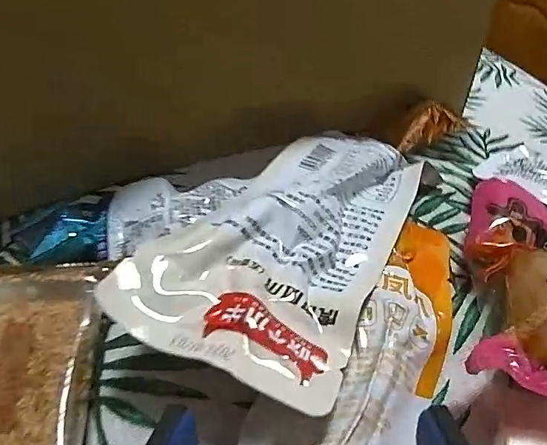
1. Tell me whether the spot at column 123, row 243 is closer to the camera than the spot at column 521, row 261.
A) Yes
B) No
B
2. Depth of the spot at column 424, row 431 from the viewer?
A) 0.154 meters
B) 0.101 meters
B
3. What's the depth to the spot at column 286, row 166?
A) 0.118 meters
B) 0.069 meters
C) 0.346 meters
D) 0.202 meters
D
